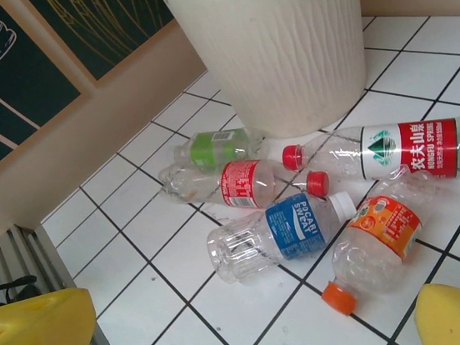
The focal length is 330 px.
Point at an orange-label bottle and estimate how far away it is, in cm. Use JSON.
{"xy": [382, 217], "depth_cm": 29.9}
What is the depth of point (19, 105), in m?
0.613
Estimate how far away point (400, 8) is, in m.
0.586
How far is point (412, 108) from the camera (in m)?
0.443
